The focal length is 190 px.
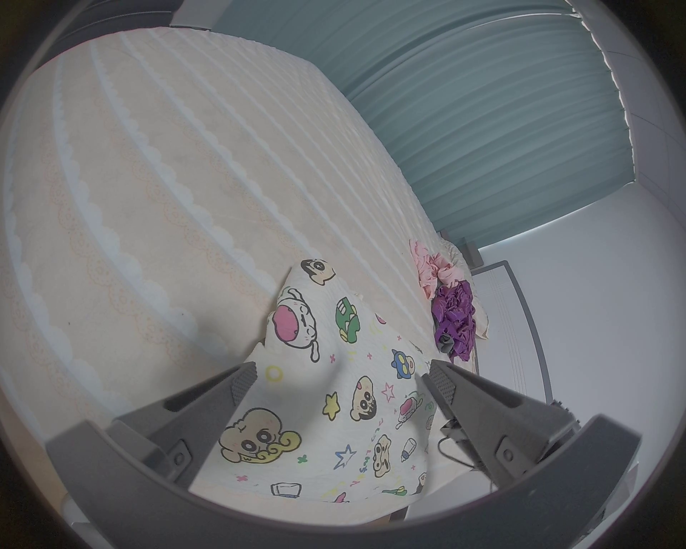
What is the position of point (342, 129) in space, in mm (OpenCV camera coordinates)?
(0, -476, 511)

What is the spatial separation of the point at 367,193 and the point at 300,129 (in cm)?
22.2

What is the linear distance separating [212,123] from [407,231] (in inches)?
23.32

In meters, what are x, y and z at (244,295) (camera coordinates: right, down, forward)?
(-0.087, 0.018, 0.152)

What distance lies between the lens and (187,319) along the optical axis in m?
0.110

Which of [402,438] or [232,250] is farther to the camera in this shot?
[402,438]

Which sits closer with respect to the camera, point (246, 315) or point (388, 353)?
point (246, 315)

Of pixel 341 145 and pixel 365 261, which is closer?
pixel 365 261

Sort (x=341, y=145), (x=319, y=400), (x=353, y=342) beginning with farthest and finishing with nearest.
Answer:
(x=341, y=145) → (x=353, y=342) → (x=319, y=400)

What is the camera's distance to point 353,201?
0.374 m

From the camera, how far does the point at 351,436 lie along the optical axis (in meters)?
0.123

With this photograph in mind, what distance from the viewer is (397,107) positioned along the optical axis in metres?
1.006

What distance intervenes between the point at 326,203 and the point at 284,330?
0.232 meters

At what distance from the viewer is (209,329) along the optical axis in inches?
4.75

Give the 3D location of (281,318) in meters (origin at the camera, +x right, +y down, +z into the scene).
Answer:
(-0.044, 0.031, 0.128)

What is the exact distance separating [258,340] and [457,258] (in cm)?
141.2

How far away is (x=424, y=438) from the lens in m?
0.207

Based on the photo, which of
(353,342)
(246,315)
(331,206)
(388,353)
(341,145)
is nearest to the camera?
(246,315)

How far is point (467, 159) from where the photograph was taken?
3.648 feet

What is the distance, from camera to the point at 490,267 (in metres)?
1.360

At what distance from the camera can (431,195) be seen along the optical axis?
1.419 metres

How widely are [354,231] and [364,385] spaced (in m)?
0.252

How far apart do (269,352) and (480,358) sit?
1.363 meters
